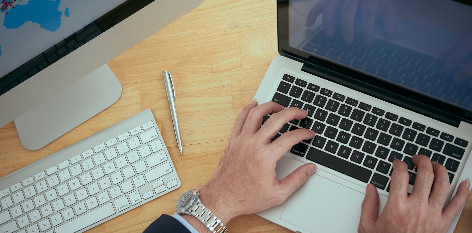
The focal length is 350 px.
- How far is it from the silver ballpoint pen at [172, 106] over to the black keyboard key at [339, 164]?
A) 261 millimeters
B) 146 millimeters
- A
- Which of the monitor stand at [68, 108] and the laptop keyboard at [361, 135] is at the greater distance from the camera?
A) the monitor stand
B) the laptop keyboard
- A
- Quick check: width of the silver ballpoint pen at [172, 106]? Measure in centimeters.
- 0.9 centimeters
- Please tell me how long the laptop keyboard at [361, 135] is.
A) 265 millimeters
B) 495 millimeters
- A
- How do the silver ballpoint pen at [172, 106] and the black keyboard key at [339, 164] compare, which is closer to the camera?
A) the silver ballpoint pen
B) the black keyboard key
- B
